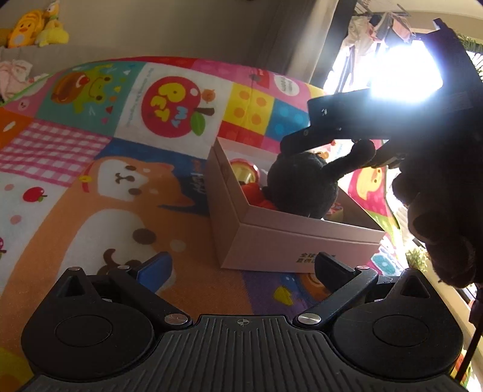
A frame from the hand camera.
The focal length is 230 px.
[INFO] the pink box at x=286, y=244 depth (from camera): 20.1 cm
[INFO] the point at x=144, y=242 distance from viewpoint: 19.2 cm
[INFO] camera range to the point at x=244, y=61: 112.1 cm
